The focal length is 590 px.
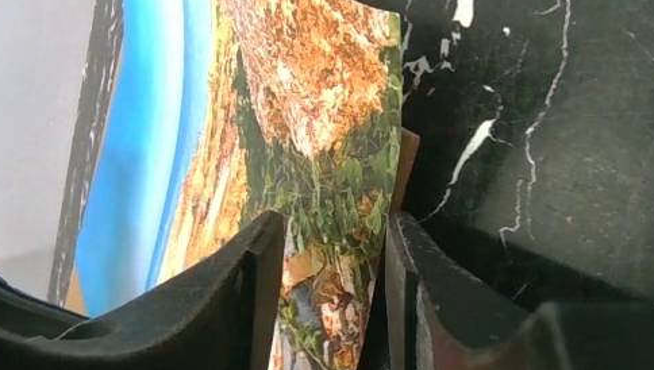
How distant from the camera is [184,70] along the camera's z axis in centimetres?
30.1

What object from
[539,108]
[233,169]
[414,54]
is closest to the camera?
[539,108]

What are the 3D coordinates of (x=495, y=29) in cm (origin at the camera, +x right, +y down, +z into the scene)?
(4.1, -3.8, 13.7)

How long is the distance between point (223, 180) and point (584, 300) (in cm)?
17.2

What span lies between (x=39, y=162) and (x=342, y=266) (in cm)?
61.9

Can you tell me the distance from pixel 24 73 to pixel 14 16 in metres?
0.062

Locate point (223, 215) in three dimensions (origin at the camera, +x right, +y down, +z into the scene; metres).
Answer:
(-0.043, 0.013, 0.253)

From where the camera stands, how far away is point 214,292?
9.2 centimetres

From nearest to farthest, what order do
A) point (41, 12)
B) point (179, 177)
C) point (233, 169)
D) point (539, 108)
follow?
point (539, 108)
point (233, 169)
point (179, 177)
point (41, 12)

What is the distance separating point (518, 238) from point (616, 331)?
0.096m

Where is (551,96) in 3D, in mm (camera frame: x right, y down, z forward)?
(48, -19, 122)

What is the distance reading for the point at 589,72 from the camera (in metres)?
0.114

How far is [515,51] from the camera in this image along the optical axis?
5.18 inches

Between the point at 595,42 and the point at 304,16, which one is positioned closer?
the point at 595,42

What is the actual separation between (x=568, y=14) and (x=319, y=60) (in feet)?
0.238

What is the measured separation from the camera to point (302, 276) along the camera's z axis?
183 millimetres

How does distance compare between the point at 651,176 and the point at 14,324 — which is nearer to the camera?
the point at 651,176

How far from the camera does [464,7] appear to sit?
14.7 centimetres

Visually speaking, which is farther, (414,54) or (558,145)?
(414,54)

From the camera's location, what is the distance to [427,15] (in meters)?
0.160

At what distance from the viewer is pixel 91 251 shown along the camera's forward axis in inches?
19.10

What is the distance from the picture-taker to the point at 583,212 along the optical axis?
0.113 meters

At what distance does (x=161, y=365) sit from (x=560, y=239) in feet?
0.274
